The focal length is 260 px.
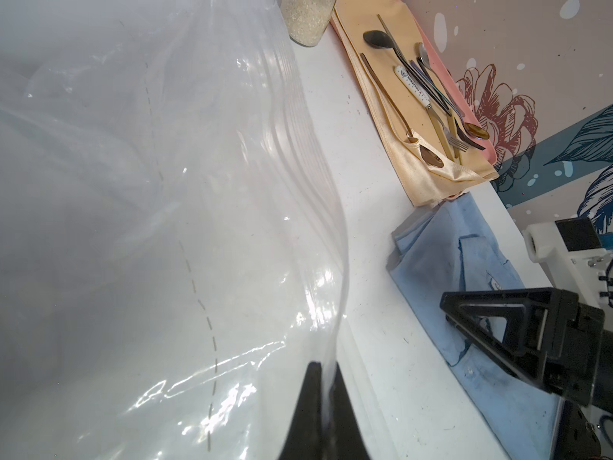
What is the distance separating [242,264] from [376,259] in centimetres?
15.0

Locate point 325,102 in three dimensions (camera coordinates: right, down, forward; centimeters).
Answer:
(2.6, -15.6, 33.3)

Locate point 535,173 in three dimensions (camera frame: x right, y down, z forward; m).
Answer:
(0.445, -0.102, 0.474)

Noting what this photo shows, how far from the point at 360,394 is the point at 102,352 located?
195 mm

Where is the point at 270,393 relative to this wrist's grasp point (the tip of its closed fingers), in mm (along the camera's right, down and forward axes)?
(-32, 66, 101)

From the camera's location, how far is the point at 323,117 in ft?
1.06

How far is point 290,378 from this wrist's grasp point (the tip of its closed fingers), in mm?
128

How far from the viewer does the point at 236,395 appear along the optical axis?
0.19 metres

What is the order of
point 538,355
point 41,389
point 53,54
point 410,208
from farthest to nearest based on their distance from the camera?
point 410,208 → point 53,54 → point 538,355 → point 41,389

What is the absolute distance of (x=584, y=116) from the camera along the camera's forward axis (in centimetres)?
39.9

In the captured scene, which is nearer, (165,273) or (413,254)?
(165,273)

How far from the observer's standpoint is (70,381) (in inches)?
6.07

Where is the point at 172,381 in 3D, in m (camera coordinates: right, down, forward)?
(-0.087, 0.092, 0.174)

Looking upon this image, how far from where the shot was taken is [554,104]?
1.380 feet

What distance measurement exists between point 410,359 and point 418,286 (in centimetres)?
7.5

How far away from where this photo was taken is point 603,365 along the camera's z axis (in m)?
0.16

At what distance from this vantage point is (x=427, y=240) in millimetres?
325

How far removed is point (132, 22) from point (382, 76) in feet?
1.09

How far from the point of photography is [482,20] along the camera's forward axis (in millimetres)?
452

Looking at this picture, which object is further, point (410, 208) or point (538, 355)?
point (410, 208)

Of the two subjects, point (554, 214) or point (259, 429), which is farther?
point (554, 214)

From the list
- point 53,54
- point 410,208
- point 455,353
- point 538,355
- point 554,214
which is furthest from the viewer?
point 554,214

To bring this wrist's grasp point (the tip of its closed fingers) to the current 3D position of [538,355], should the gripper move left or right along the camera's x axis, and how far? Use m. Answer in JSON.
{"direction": "right", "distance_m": 0.155}

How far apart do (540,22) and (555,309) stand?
48.6 cm

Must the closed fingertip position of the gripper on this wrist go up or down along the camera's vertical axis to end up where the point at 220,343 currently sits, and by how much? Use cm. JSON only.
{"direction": "down", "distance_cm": 2.8}

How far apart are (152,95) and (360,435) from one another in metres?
0.27

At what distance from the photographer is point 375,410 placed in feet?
0.76
